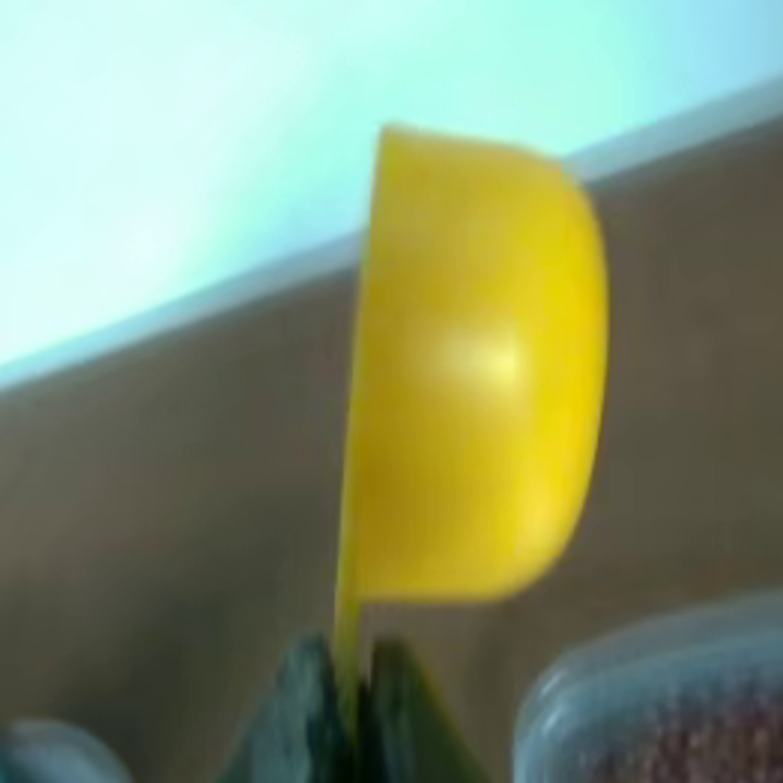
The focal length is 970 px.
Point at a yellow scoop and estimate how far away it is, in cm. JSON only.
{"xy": [479, 288], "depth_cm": 10.0}
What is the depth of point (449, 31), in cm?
48.0
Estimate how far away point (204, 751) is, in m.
0.470
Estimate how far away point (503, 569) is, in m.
0.105
